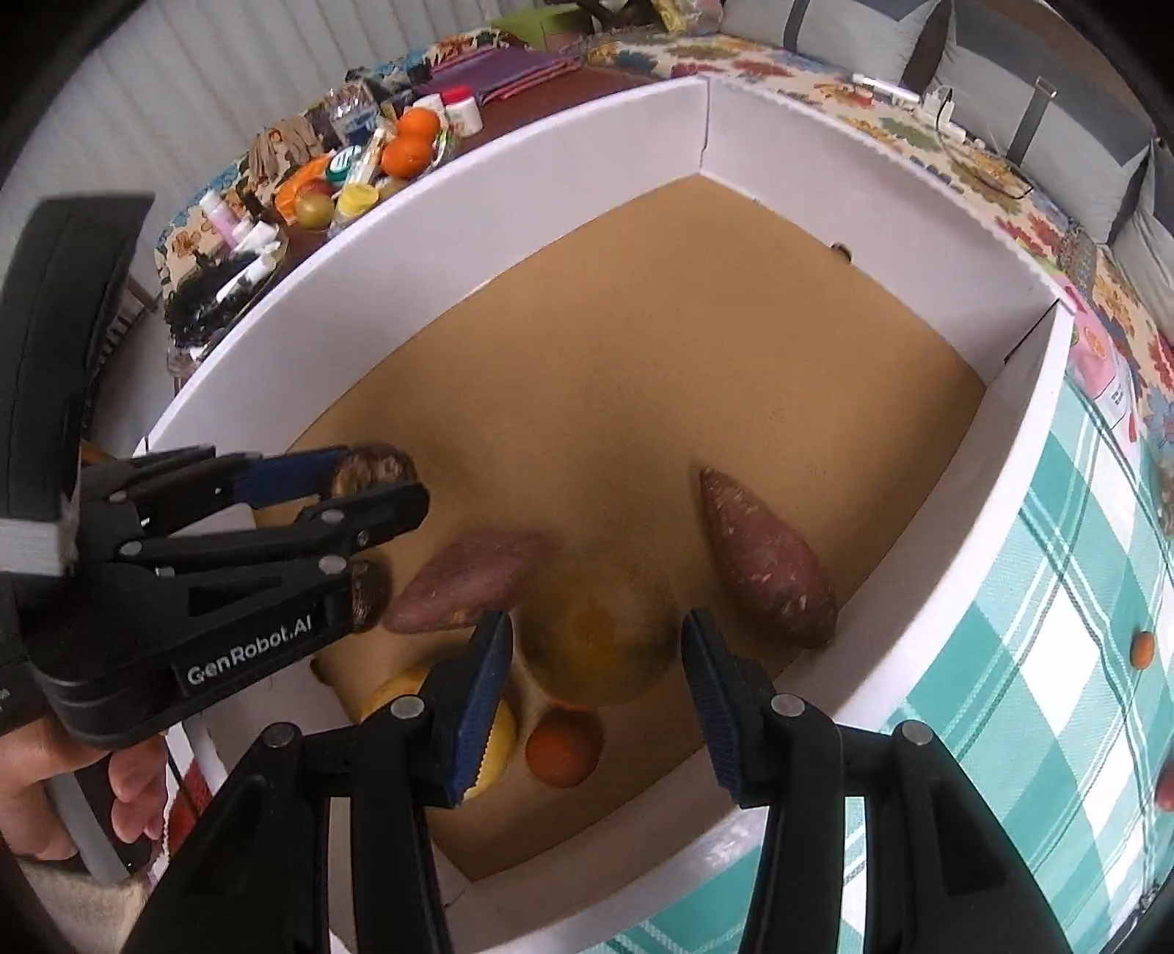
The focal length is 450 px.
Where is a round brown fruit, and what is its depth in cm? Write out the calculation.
Pixel: (596, 614)
Opposite edges: (520, 640), (677, 613)
Size in the image = √((677 - 520)² + (640 - 613)²) = 159 px
Physical size ≈ 4.2 cm
Depth = focal length × physical size / size in the image = 450 × 4.2 / 159 = 11.9 cm
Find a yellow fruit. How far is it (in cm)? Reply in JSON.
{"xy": [503, 743], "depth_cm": 17.0}
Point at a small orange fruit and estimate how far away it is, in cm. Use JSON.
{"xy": [405, 157], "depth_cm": 38.7}
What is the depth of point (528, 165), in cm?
22.0
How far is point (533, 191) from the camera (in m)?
0.240
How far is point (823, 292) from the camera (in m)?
0.255
